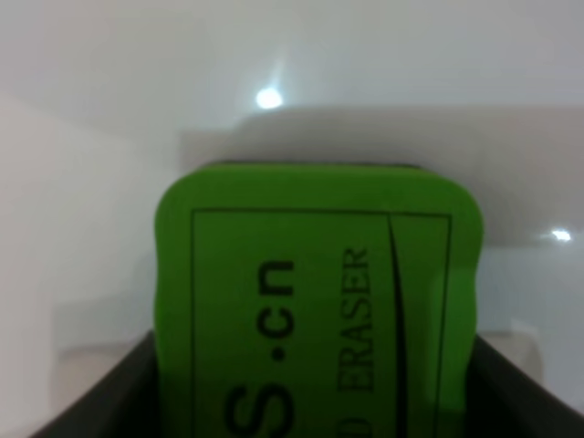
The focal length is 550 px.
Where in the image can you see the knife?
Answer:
I don't see a knife.
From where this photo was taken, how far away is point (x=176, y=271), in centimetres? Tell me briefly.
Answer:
Looking through the camera, point (x=176, y=271) is about 9.5 centimetres away.
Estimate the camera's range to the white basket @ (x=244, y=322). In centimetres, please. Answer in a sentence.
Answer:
I can't tell, because I don't see any white basket.
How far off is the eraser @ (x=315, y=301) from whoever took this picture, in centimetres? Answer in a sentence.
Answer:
The image puts the eraser @ (x=315, y=301) at a depth of 9.6 centimetres.
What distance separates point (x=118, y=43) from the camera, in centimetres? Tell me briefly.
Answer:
Measured from the camera, point (x=118, y=43) is 10.6 centimetres away.
